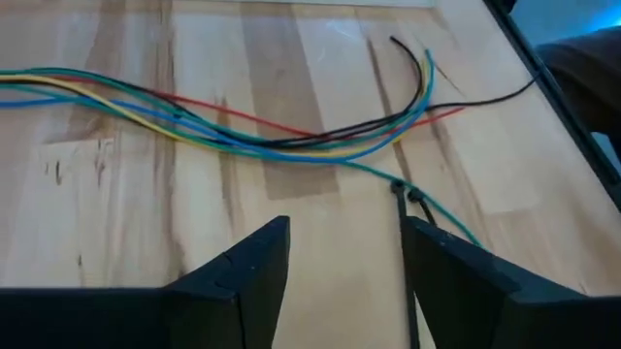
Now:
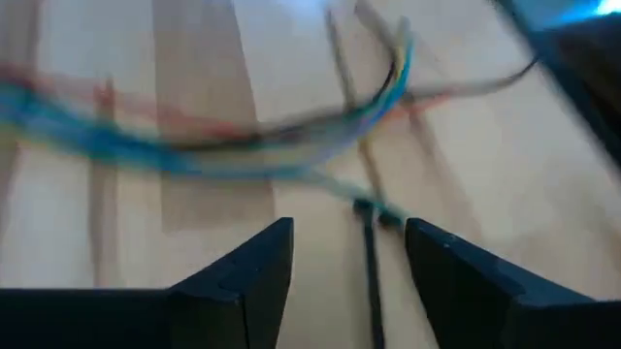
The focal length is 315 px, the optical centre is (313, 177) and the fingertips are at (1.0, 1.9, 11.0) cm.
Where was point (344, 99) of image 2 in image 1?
[384, 111]
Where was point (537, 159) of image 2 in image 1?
[527, 156]
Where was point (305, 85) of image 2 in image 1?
[355, 100]
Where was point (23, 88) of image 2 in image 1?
[169, 102]
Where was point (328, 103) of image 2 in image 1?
[372, 113]
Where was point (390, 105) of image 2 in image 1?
[417, 114]
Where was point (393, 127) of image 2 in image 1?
[419, 131]
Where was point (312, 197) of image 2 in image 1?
[362, 179]
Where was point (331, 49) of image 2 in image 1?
[373, 73]
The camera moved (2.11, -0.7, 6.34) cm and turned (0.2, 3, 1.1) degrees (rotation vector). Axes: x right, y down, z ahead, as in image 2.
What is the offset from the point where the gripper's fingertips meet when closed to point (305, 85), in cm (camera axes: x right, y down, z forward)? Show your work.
Match in image 1: (355, 100)
Lens distortion: small
Corrected for the turn = (355, 100) rotated by (-0.2, -3, -1.1) degrees = (337, 101)
Shift in x = 337 - 305 = 32 px
Pixels from centre = 337 - 313 = 24 px
Depth = (focal length × move right - pixels from centre × move ahead) / shift = (315 × 2.11 - 24 × 6.34) / 32 = (664.65 - 152.16) / 32 = 512.49 / 32 = 16.0 cm
Right of the camera = (x - centre x) × depth / focal length = (305 - 313) × 16.0 / 315 = -0.4 cm
Down from the camera = (y - centre y) × depth / focal length = (85 - 177) × 16.0 / 315 = -4.7 cm
Offset = (right, down, depth) - fingertips = (-0.4, -4.7, 16.0) - (1.0, 1.9, 11.0) = (-1.4, -6.6, 5.0) cm
Would closing now pinch that exact spot? no
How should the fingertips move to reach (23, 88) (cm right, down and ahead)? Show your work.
Match in image 1: (169, 102)
Lens distortion: small
Corrected for the turn = (169, 102) rotated by (-0.2, -3, -1.1) degrees = (147, 104)
Shift in x = 147 - 23 = 124 px
Pixels from centre = 147 - 313 = -166 px
Depth = (focal length × move right - pixels from centre × move ahead) / shift = (315 × 2.11 - (-166) × 6.34) / 124 = (664.65 - (-1052.44)) / 124 = 1717.09 / 124 = 13.8 cm
Right of the camera ≈ -12.9 cm
Down from the camera ≈ -4.0 cm
Offset = (right, down, depth) - fingertips = (-12.9, -4.0, 13.8) - (1.0, 1.9, 11.0) = (-13.9, -5.9, 2.8) cm
Would closing now pinch that exact spot? no
